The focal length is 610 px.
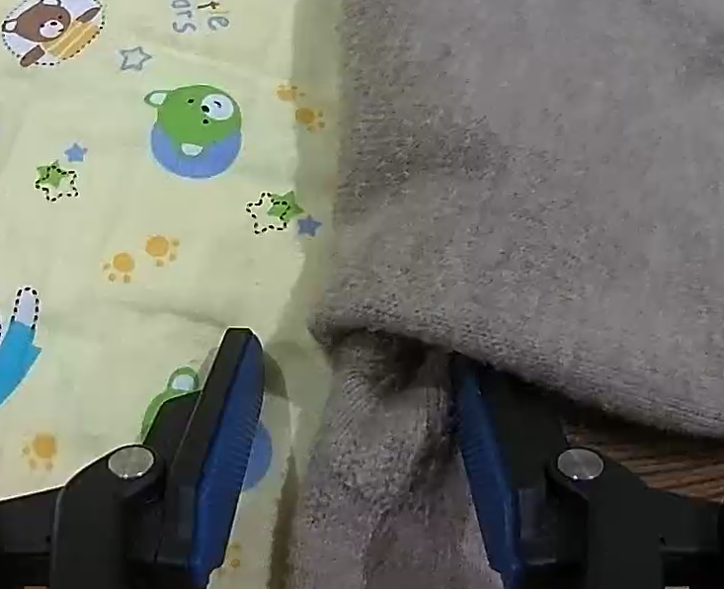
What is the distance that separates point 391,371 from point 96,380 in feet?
0.18

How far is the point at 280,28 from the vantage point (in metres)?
0.14

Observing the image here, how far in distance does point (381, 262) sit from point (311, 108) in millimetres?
56

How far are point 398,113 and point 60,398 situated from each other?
8.4 cm

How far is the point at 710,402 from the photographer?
105 mm

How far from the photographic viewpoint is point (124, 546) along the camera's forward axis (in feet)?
0.23

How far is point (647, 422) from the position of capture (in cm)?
10.6

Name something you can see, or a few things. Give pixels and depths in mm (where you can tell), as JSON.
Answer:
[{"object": "small beige knit sweater", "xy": [644, 160]}, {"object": "hanging beige sleeve", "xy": [367, 565], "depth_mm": 103}]

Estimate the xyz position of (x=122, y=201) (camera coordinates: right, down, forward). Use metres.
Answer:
(-0.050, -0.018, 0.121)

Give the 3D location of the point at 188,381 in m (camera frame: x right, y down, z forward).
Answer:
(-0.034, 0.018, 0.116)

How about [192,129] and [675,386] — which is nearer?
[675,386]

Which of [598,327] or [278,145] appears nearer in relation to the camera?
[598,327]

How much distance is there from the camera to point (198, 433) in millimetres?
90

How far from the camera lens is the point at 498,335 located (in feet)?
0.32

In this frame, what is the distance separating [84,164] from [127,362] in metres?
0.04

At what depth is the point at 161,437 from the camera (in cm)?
9.0

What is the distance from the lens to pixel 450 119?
106 mm

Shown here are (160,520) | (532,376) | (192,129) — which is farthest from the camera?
(192,129)
